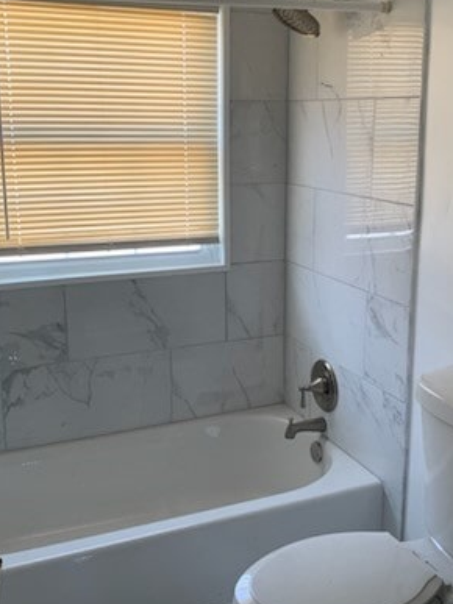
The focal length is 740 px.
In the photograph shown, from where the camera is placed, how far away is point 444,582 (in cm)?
171

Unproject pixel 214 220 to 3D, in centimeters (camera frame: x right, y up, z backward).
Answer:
(-4, 32, -291)

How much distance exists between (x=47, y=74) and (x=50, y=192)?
41 centimetres

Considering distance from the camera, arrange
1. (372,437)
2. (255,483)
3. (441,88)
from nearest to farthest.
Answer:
(441,88) < (372,437) < (255,483)

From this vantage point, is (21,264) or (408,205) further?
(21,264)

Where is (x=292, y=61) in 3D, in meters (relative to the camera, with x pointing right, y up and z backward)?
(0.26, 0.92, -2.81)

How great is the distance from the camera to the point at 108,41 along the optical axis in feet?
8.62

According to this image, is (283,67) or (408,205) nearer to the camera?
(408,205)

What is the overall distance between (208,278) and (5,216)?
2.58 ft

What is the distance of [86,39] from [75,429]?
4.67 feet

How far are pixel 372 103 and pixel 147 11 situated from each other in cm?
91

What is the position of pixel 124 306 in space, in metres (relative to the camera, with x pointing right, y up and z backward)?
(-0.38, -0.02, -2.80)

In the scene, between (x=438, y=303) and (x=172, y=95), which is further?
(x=172, y=95)

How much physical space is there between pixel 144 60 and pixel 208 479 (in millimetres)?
1643

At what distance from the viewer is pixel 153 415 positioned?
2941 mm

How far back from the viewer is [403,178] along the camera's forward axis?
2196 mm

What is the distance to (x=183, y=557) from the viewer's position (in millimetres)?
2263

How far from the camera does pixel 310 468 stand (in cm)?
283

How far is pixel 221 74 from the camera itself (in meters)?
2.77

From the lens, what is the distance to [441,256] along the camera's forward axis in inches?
81.7

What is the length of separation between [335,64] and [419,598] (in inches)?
68.1

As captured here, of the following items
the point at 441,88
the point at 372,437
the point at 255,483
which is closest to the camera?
the point at 441,88

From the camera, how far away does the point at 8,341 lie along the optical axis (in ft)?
8.76
